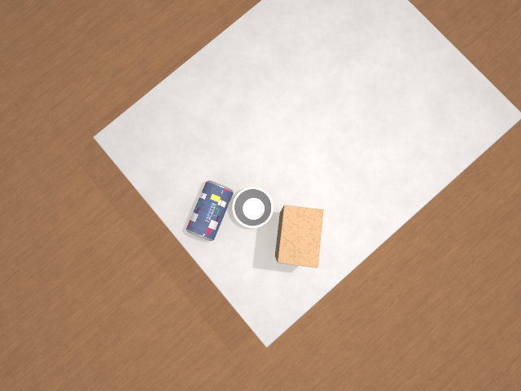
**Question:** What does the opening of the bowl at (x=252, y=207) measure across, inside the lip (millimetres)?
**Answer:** 81 mm

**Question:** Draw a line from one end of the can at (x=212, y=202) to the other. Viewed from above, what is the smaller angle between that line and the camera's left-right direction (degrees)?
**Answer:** 68°

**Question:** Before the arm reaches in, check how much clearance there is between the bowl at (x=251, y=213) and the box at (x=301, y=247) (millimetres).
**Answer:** 16 mm

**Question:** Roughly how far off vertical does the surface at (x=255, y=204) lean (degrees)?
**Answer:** 90°

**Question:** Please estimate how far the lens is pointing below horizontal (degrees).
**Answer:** 83°

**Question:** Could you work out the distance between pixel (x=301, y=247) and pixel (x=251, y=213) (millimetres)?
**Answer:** 226 mm

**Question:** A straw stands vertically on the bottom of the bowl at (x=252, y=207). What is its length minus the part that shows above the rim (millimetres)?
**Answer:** 41 mm

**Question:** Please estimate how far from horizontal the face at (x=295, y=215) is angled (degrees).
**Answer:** 0°

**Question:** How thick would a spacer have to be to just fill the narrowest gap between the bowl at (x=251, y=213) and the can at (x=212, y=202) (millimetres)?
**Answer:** 10 mm

